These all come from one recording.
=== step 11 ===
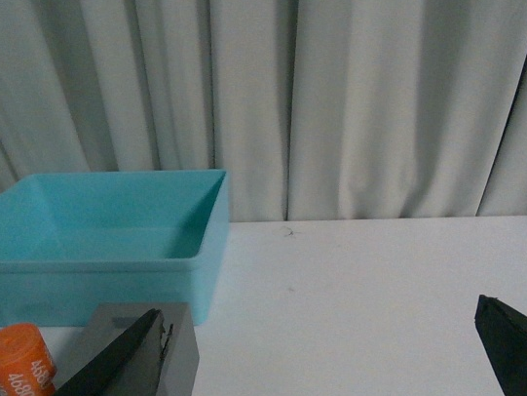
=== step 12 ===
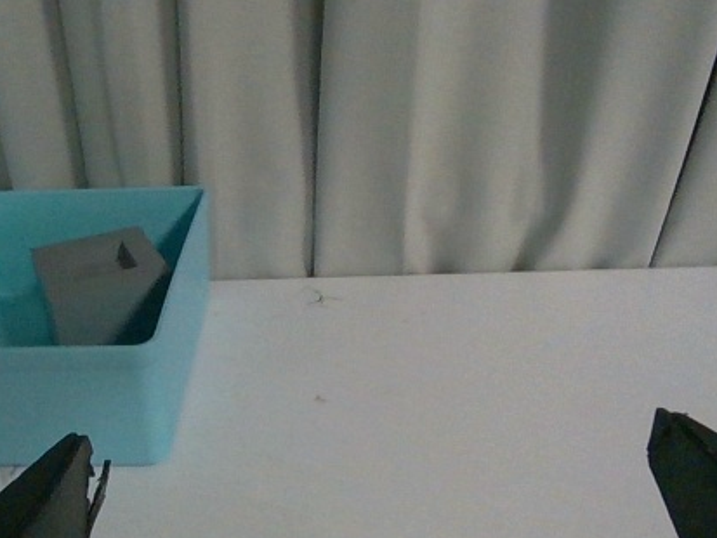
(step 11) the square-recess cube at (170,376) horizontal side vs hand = left
